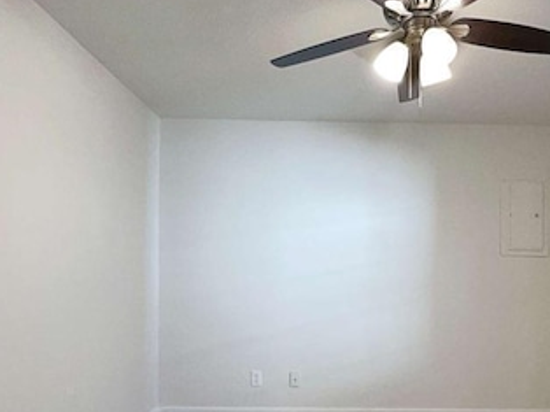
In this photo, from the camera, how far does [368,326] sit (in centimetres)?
455

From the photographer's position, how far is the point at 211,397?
4.58 metres

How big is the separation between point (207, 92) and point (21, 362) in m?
2.14

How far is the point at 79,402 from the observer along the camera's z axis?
3282mm

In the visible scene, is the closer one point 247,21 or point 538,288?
point 247,21

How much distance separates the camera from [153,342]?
14.9 ft

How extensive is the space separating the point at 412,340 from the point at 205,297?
1.69m

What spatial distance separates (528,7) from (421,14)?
0.74 meters

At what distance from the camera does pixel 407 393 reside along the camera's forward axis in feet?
14.6

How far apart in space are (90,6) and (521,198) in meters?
3.41

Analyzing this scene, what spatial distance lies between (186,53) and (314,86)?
2.90ft

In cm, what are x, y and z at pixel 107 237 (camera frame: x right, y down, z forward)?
(-102, 21, 376)

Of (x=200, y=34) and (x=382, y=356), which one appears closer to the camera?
(x=200, y=34)

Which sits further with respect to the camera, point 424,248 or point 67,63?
point 424,248

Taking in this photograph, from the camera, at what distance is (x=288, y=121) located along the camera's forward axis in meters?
4.76

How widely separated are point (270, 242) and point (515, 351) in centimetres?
217

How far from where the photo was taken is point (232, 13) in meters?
2.87

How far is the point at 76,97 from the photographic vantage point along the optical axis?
3.35 meters

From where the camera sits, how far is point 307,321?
15.1 ft

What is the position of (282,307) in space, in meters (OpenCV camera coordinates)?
(0.07, 0.82, 4.63)

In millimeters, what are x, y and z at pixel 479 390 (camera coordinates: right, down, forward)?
(1639, 1477, 4410)
